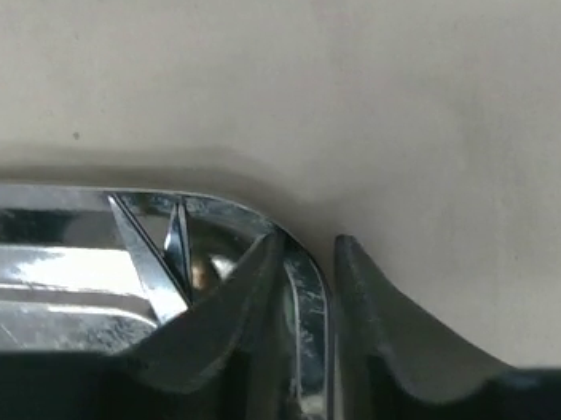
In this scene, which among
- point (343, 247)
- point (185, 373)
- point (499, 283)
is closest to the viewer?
point (185, 373)

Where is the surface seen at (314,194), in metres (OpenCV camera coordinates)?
(0.009, -0.004, 0.156)

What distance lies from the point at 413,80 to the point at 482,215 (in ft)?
0.124

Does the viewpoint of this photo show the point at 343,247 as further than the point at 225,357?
Yes

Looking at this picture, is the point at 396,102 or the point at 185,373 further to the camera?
the point at 396,102

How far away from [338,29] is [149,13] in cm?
4.5

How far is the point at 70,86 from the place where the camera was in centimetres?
15.6

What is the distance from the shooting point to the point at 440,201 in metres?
0.152

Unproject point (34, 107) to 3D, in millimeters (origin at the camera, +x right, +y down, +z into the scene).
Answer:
(-62, -26, 159)

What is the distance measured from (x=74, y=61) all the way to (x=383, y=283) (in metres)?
0.095

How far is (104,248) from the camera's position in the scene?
0.164 m

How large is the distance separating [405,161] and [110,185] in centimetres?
7.4

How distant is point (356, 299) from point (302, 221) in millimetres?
57

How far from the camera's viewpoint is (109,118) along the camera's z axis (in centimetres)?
15.7

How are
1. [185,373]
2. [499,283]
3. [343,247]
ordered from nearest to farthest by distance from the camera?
[185,373], [343,247], [499,283]

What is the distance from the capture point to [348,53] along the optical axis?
14.3 cm

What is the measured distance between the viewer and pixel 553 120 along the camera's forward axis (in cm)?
14.1

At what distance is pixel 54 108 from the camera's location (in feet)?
0.520

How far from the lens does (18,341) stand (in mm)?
179

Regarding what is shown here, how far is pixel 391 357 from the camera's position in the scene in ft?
0.250

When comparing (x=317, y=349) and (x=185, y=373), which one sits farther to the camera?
(x=317, y=349)

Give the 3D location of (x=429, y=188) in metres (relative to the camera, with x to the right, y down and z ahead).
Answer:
(0.036, -0.005, 0.151)
